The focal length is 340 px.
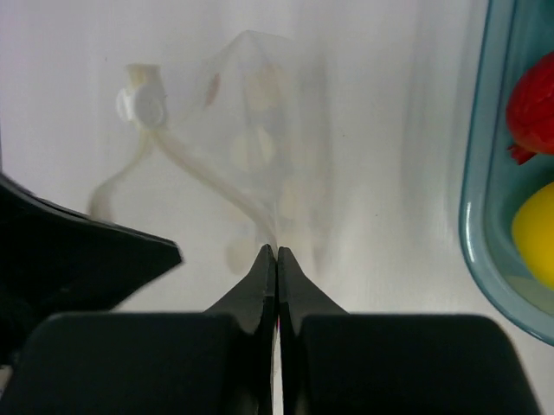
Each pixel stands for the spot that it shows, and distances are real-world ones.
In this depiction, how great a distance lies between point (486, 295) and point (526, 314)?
0.031 meters

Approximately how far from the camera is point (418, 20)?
28.4 centimetres

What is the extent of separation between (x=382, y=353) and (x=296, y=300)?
0.057 meters

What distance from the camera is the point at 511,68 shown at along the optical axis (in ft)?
0.852

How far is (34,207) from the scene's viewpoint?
0.495ft

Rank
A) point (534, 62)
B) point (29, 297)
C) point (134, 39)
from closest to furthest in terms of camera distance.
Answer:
point (29, 297)
point (534, 62)
point (134, 39)

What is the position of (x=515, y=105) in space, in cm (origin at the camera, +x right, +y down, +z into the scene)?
(15.6, -7.0, 22.2)

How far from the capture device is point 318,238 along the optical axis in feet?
1.096

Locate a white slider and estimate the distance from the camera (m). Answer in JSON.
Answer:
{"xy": [143, 104], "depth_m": 0.410}

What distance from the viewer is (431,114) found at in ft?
0.936

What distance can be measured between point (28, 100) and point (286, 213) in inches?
17.48

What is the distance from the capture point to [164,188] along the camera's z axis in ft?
1.330

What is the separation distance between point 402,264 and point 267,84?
8.59 inches

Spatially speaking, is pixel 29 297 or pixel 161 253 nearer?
pixel 29 297

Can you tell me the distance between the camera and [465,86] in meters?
0.274

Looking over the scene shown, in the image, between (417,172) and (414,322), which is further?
(417,172)

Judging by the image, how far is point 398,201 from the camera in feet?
0.990

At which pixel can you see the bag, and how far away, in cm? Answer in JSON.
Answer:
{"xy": [260, 147], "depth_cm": 34.9}

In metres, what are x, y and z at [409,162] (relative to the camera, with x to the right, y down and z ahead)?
(0.112, -0.042, 0.296)
